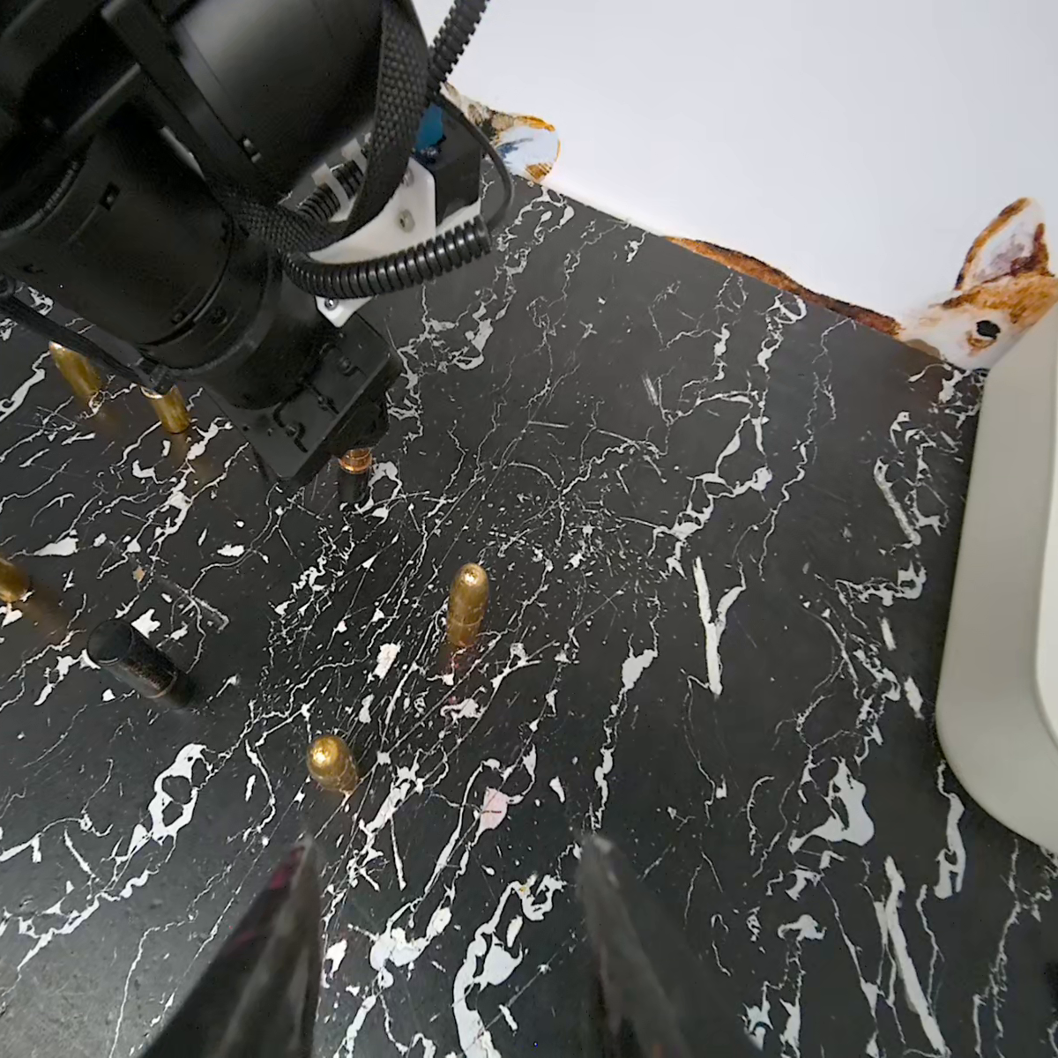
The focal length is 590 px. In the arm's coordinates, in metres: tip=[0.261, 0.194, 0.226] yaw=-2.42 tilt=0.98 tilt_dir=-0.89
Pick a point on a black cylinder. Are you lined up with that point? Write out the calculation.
Black cylinder: at (137, 665)
Going straight down, the gripper lands at: (432, 887)
Gap right in the image ≈ -0.131 m
Gap up in the image ≈ 0.078 m
Image right, in the arm's axes = (cos(yaw), sin(yaw)) = (cos(-2.42), sin(-2.42)) = (-0.751, -0.661)
Image up, in the arm's axes = (-sin(yaw), cos(yaw)) = (0.661, -0.751)
Move = gap right × image right + gap up × image up = -0.131 × (-0.751, -0.661) + 0.078 × (0.661, -0.751) = (0.150, 0.028) m
Goal = tip + move = (0.261, 0.194) + (0.150, 0.028) = (0.411, 0.222) m
Length of the move = √(0.150² + 0.028²) = 0.153 m
Lined up (within 0.02 m)? 0.153 ≥ 0.02, so no
